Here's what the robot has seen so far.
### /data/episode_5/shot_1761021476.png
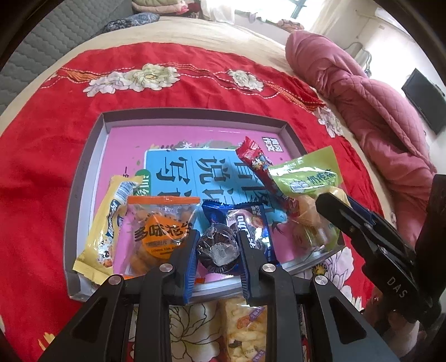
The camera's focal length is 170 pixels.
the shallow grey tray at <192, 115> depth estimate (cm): 23.0
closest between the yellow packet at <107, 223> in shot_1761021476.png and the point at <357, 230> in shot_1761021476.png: point at <357, 230> in shot_1761021476.png
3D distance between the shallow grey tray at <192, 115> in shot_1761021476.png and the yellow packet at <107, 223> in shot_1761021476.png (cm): 18.3
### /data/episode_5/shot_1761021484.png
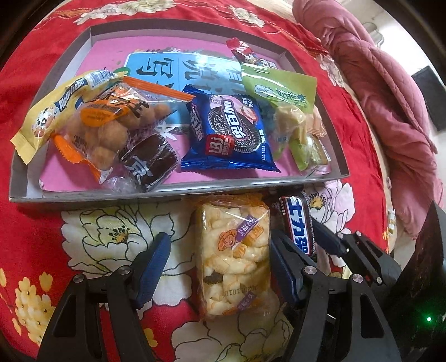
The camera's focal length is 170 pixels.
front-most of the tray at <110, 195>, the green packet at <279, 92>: tray
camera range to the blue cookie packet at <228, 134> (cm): 11.0
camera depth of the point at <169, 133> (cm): 12.4
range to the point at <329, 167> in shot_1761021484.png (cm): 17.1
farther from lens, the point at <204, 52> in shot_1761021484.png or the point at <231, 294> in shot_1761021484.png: point at <204, 52> in shot_1761021484.png
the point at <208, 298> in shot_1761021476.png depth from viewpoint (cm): 11.5
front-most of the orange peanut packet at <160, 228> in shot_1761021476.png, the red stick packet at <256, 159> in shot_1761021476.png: orange peanut packet
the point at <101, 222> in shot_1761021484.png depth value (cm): 8.8
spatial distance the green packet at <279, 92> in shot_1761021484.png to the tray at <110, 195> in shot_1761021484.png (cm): 15.2
